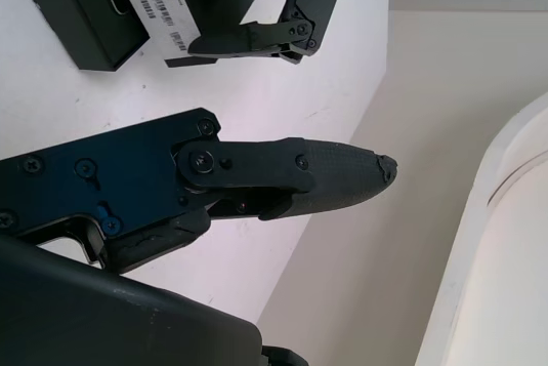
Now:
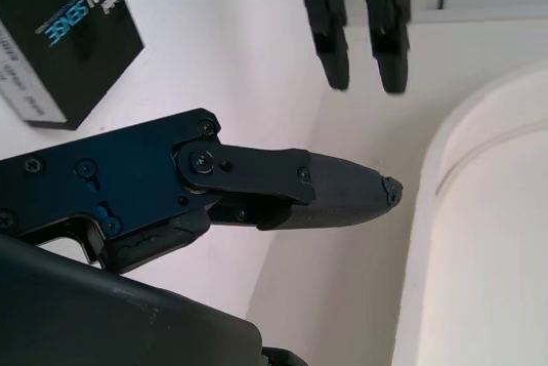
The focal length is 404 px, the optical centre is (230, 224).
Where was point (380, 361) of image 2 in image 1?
[405, 360]
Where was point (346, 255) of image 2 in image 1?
[385, 249]
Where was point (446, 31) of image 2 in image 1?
[531, 21]
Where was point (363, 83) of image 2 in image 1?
[428, 72]
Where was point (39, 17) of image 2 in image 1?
out of view
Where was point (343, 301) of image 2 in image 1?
[375, 295]
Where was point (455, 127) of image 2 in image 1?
[523, 126]
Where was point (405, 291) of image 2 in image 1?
[440, 291]
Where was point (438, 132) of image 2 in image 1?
[503, 130]
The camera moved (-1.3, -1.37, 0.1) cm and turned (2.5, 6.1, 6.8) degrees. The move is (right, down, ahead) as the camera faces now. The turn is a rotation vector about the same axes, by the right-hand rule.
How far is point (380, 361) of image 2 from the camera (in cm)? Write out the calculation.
Same point in image 1: (405, 360)
Lens distortion: small
With the camera's turn undone = (405, 360) rotated by (-2.5, -6.1, -6.8) degrees = (373, 355)
Shift in x = 373 − 380 = -7 px, too small to triangulate
Estimated depth ≈ 92.2 cm
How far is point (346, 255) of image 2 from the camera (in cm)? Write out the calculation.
Same point in image 1: (385, 249)
Lens distortion: small
With the camera's turn undone = (385, 249) rotated by (-2.5, -6.1, -6.8) degrees = (341, 250)
Shift in x = 341 − 346 = -5 px, too small to triangulate
Estimated depth ≈ 108.4 cm
